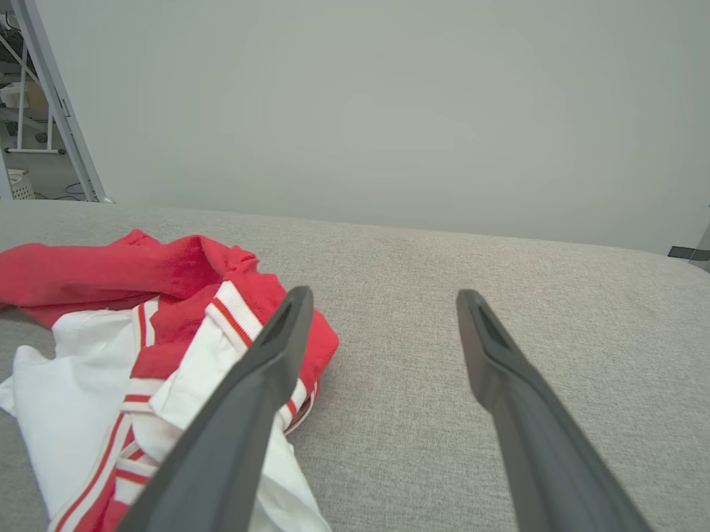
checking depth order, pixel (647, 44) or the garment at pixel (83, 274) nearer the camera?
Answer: garment at pixel (83, 274)
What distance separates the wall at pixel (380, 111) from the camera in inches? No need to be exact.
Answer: 23
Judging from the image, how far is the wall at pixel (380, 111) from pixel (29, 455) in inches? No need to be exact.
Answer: 22
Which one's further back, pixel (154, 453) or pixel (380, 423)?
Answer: pixel (380, 423)
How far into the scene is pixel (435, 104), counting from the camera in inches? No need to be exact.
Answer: 21
